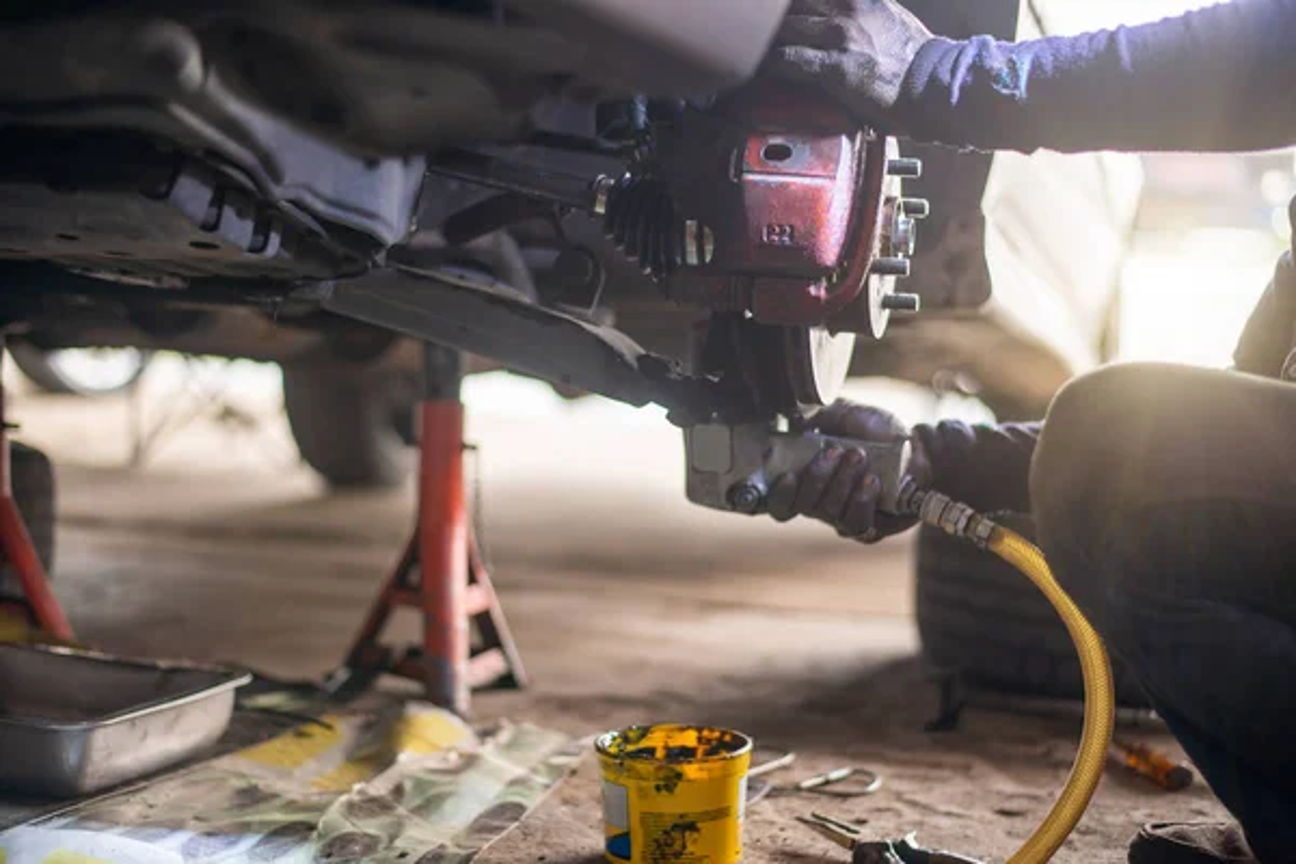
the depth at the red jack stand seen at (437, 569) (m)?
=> approx. 2.09 meters
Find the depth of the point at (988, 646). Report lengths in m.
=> approx. 2.14 meters
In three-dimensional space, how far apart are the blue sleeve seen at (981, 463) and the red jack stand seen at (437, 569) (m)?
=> approx. 0.71 meters
